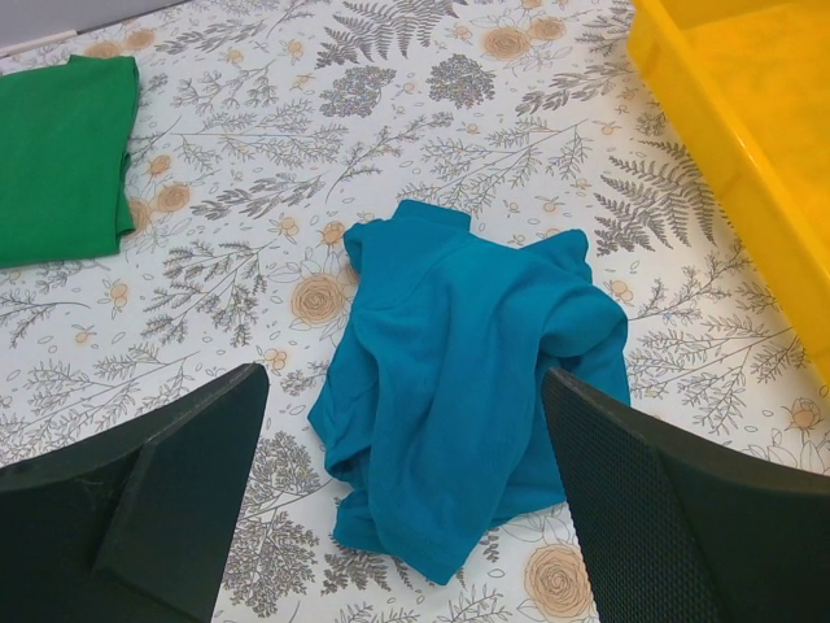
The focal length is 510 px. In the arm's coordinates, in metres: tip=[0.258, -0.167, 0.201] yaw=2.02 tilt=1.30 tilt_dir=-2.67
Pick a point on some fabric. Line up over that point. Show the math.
Fabric: at (428, 415)
Going straight down, the gripper lands at: (415, 448)
Gap right in the image ≈ 0.007 m
Gap up in the image ≈ 0.015 m
Image right, in the arm's axes = (cos(yaw), sin(yaw)) = (cos(2.02), sin(2.02)) = (-0.434, 0.901)
Image up, in the arm's axes = (-sin(yaw), cos(yaw)) = (-0.901, -0.434)
Move = gap right × image right + gap up × image up = 0.007 × (-0.434, 0.901) + 0.015 × (-0.901, -0.434) = (-0.017, 0.000) m
New position = tip + move = (0.258, -0.167) + (-0.017, 0.000) = (0.241, -0.167) m
Length of the move = √((-0.017)² + 0.000²) = 0.017 m
Lined up before the move (within 0.02 m)? 0.017 < 0.02, so yes
